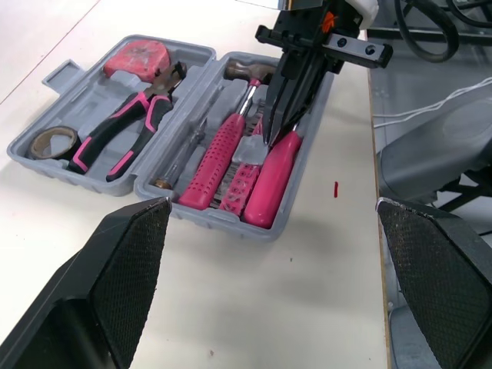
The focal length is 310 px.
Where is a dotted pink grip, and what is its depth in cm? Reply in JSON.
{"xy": [222, 151], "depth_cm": 24.9}
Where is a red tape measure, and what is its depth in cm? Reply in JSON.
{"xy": [142, 58], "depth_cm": 32.4}
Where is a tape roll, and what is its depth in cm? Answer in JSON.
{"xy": [48, 142], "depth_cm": 27.0}
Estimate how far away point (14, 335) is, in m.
0.051
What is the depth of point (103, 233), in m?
0.070
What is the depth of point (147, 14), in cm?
42.1
